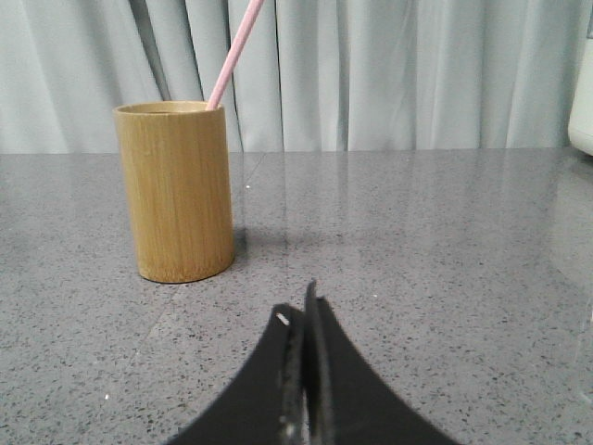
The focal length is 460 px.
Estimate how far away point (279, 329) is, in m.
0.097
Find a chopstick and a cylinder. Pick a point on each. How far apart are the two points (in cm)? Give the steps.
Chopstick: at (235, 51), depth ≈ 32.2 cm
Cylinder: at (178, 189), depth ≈ 32.9 cm
Gap across the image ≈ 10.5 cm
Depth gap = 32.9 − 32.2 = 0.7 cm
Straight-line distance = √(gap across the image² + depth gap²) = √(10.5² + 0.7²) = 10.5 cm
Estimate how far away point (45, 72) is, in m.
0.752
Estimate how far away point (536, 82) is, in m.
0.688
